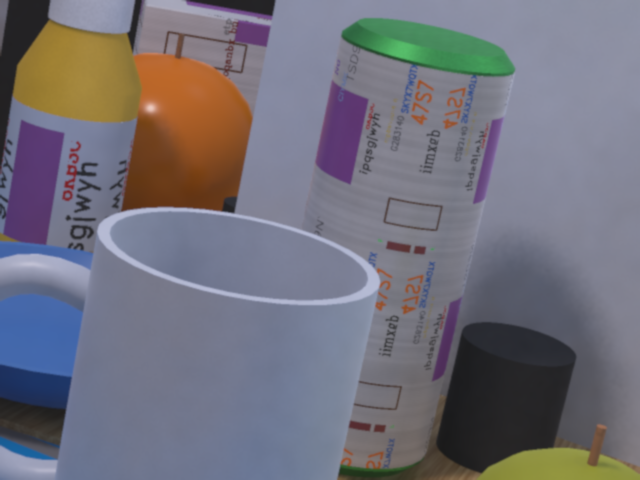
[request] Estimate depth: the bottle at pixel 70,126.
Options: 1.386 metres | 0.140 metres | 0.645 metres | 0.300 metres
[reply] 0.645 metres
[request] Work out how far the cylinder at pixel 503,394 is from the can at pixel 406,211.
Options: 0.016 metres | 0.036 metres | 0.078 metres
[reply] 0.078 metres
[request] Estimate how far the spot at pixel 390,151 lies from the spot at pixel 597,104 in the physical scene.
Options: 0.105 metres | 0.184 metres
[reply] 0.105 metres
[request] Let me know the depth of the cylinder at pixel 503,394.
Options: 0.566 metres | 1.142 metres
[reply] 0.566 metres
